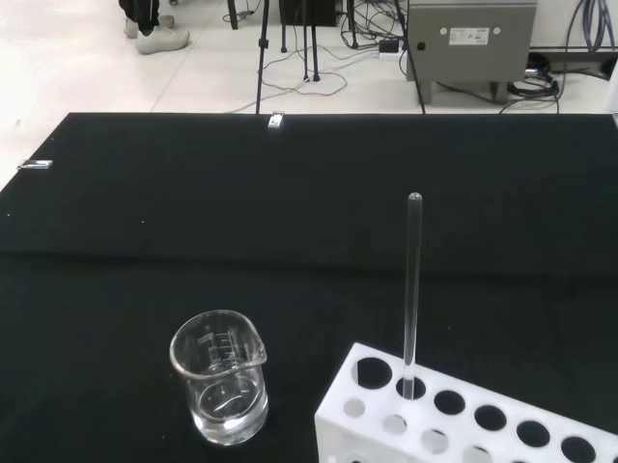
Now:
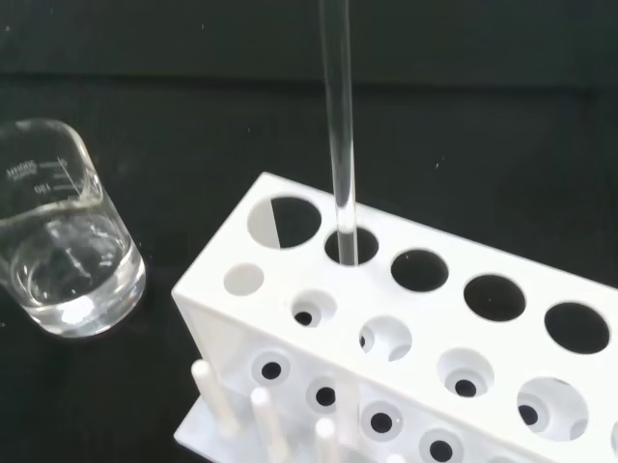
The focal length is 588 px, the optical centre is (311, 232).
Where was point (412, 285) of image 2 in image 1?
[446, 410]
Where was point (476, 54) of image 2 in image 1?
[470, 246]
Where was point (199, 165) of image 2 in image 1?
[291, 325]
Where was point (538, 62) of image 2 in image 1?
[512, 253]
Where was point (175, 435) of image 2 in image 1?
out of view
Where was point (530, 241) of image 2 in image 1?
[513, 380]
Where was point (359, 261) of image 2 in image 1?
[414, 397]
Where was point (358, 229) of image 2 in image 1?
[415, 378]
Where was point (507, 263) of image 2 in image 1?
[497, 399]
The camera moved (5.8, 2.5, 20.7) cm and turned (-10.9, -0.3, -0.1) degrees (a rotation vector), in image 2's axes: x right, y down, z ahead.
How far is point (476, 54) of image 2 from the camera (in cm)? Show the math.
Same point in image 1: (470, 246)
Lens distortion: small
With the camera's turn undone = (470, 246) rotated by (10.9, 0.3, 0.1) degrees = (476, 133)
Disparity in y = 133 - 54 = 79 px
Pixels from centre = 133 - 232 = -99 px
Depth = (focal length * move down - pixels from centre * move ahead) / disparity = (588 * 2.5 - (-99) * 20.7) / 79 = (1470 - (-2049.3)) / 79 = 3519.3 / 79 = 44.5 cm
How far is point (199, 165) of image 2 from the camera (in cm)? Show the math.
Same point in image 1: (291, 325)
Lens distortion: small
With the camera's turn undone = (291, 325) rotated by (10.9, 0.3, 0.1) degrees = (294, 212)
Disparity in x = 294 - 199 = 95 px
Pixels from centre = 294 - 311 = -17 px
Depth = (focal length * move right - pixels from centre * move ahead) / disparity = (588 * 5.8 - (-17) * 20.7) / 95 = (3410.4 - (-351.9)) / 95 = 3762.3 / 95 = 39.6 cm
